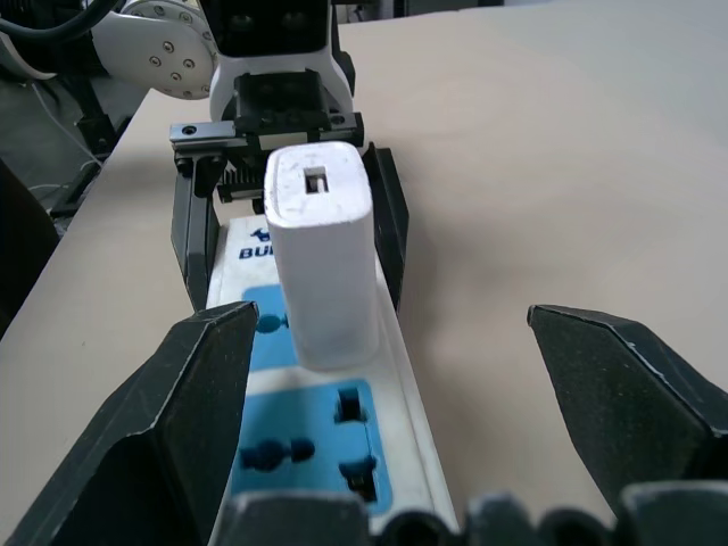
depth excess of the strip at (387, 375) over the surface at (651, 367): 5.0 centimeters
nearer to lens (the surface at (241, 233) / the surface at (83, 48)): The surface at (241, 233)
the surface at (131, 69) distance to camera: 25.6 centimeters
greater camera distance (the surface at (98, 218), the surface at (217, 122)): The surface at (98, 218)
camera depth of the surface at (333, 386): 11.2 centimeters
